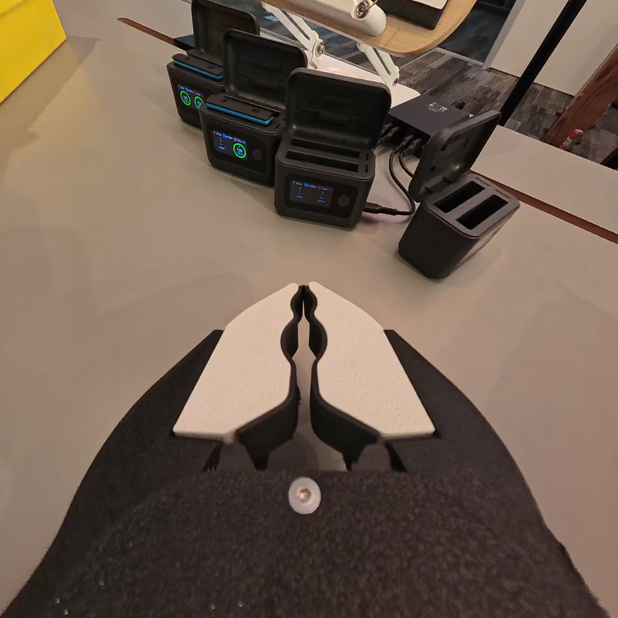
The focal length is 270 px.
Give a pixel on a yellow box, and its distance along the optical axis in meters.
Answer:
[15, 32], 0.293 meters

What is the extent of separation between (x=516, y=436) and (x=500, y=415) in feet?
0.041

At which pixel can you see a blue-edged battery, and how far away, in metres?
[239, 114], 0.218 metres

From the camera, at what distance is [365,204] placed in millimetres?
220

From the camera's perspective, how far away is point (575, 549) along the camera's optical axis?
5.40 inches

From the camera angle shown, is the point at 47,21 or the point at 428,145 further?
the point at 47,21

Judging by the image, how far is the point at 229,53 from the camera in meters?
0.231

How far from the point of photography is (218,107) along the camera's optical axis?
220mm

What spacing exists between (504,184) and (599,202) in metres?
0.111

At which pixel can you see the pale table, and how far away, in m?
(103,225), 0.207 m

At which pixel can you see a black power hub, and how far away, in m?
(429,114), 0.326 m

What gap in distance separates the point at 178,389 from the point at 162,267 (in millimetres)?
149

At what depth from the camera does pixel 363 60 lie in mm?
2475

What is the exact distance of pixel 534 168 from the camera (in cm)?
33.9

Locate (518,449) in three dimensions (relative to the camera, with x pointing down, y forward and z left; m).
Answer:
(0.080, 0.159, -0.119)

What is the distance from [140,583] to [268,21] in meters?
4.048

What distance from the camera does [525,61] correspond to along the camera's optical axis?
265.5cm

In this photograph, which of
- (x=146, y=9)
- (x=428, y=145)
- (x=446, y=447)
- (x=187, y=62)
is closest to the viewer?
(x=446, y=447)

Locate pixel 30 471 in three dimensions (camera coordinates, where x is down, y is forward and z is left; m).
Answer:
(0.075, 0.125, 0.129)

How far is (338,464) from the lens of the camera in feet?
0.469

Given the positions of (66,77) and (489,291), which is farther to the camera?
(66,77)
